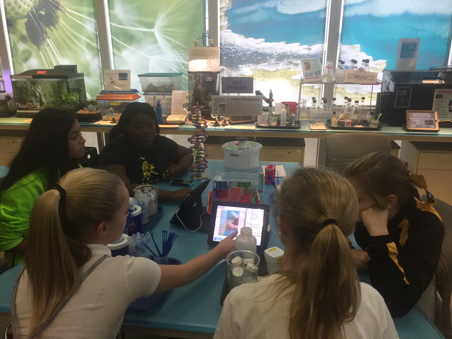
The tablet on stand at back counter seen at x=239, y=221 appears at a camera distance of 1.81m.
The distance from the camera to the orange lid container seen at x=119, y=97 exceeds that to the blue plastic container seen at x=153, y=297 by 1.97m.
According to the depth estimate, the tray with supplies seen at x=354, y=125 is 3.30m from the camera.
